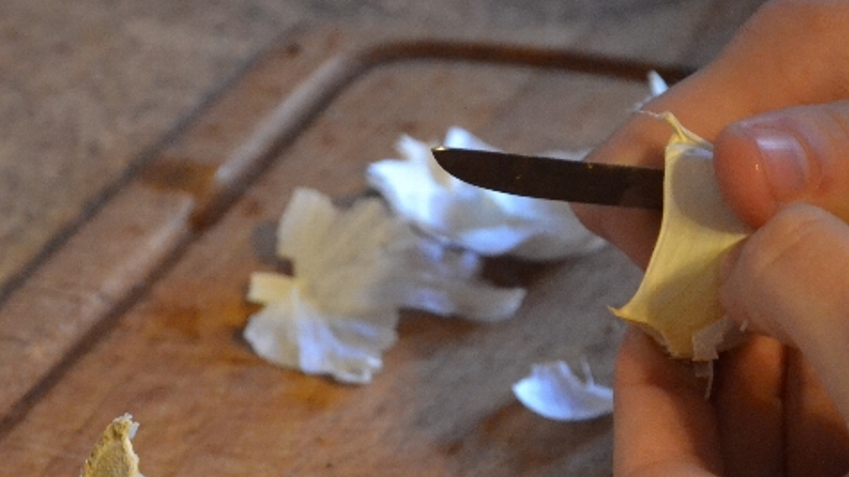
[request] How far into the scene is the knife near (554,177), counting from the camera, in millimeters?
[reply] 455 mm
